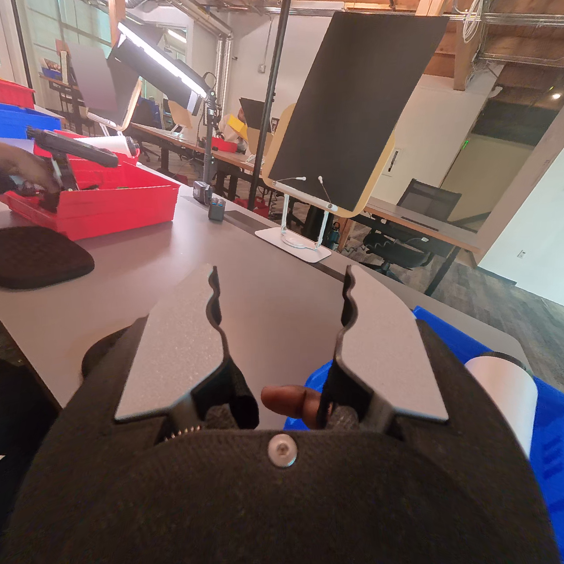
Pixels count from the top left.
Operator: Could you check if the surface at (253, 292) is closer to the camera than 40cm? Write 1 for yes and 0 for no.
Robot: 0
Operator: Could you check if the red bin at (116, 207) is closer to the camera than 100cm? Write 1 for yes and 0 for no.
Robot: 1
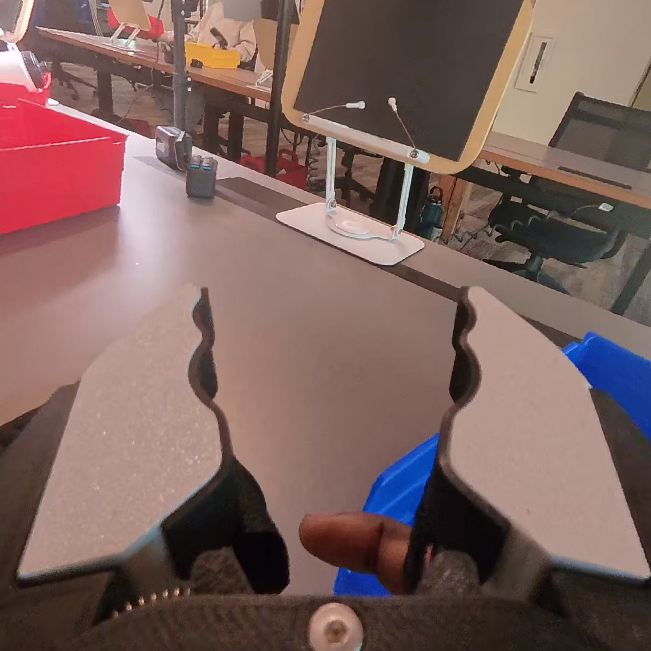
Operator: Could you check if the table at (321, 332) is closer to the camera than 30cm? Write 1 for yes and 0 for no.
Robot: 0
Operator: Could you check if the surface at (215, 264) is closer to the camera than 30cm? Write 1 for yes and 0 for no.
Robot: 0
